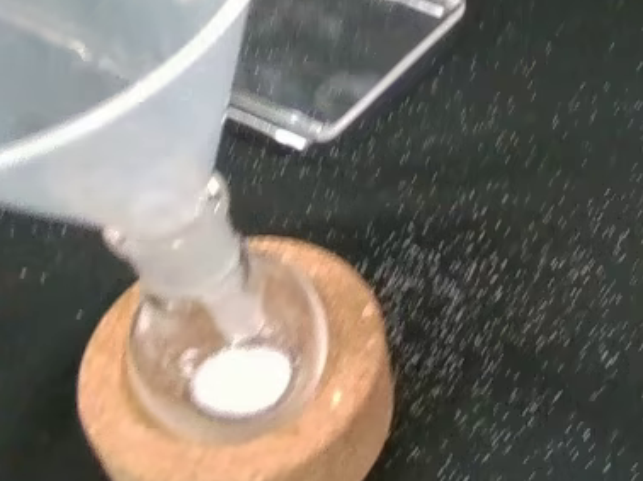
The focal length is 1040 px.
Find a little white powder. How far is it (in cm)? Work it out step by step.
Position in the image: (237, 383)
Endpoints: (191, 382), (290, 382)
Size in the image = 290 - 191 = 99 px
Physical size ~ 2.4 cm
Depth = focal length * physical size / size in the image = 1040 * 2.4 / 99 = 25.2 cm
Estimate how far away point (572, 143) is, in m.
0.365
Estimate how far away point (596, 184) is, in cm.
34.9
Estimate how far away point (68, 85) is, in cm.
21.9
